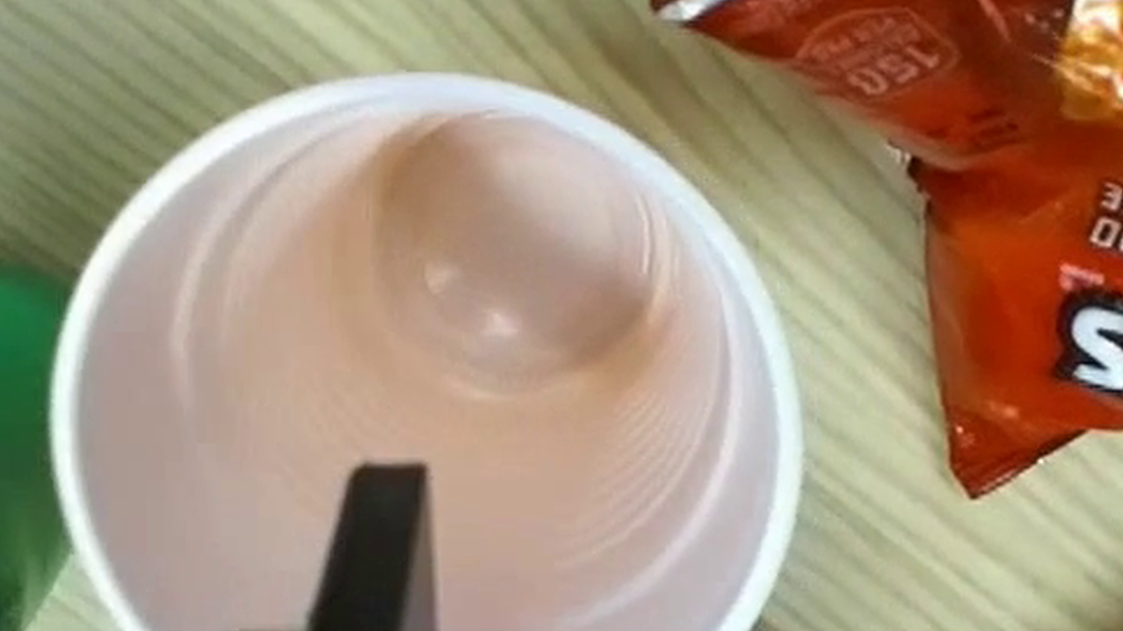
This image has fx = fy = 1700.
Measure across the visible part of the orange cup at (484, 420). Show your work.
Real size ≈ 9.0 cm
Edges: (75, 297), (795, 515)
Size in the image = √((795 - 75)² + (515 - 297)²) = 752 px
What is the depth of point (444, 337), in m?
0.329
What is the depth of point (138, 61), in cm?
31.9
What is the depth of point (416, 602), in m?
0.134
